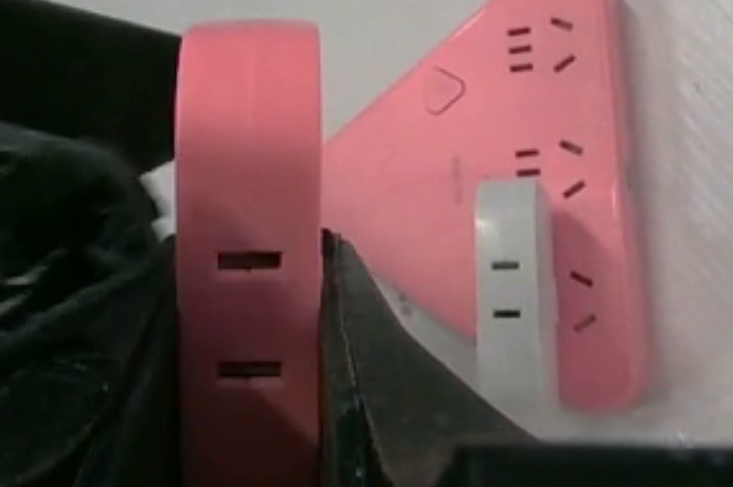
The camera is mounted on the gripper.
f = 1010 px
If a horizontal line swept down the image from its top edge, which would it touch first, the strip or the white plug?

The strip.

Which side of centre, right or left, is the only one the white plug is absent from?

Left.

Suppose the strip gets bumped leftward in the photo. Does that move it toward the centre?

Yes.

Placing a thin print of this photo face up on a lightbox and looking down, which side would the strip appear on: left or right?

Right.

